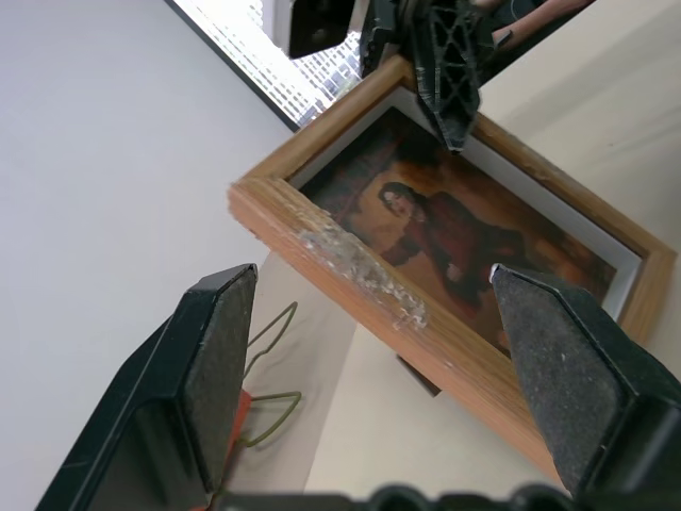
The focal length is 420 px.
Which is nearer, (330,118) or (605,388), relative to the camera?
(605,388)

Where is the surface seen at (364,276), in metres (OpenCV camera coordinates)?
(0.008, 0.006, 0.139)

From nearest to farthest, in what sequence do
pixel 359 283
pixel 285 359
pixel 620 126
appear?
pixel 359 283 < pixel 620 126 < pixel 285 359

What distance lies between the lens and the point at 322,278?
144 millimetres

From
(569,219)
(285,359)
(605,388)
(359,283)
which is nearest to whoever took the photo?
(605,388)

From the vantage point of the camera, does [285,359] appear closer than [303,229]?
No

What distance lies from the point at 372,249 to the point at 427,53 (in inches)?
3.45

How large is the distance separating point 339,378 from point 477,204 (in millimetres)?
200

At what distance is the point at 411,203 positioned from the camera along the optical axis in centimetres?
17.6

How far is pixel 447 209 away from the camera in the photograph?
0.587ft

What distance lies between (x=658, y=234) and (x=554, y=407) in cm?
17.8

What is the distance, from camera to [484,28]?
0.20m

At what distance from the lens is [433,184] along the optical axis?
0.18m

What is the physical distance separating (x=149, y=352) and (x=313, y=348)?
34.3 cm

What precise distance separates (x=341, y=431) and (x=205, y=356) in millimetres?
241

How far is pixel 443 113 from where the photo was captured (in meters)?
0.18

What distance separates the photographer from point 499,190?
7.56 inches

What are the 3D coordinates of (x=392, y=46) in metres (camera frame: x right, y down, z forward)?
(0.025, -0.100, 0.197)

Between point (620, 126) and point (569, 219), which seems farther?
point (620, 126)

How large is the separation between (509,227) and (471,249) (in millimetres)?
25

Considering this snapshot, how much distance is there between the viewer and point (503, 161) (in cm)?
18.9

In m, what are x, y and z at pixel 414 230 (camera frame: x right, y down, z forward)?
(0.030, -0.011, 0.170)

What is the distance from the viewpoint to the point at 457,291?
0.525 ft
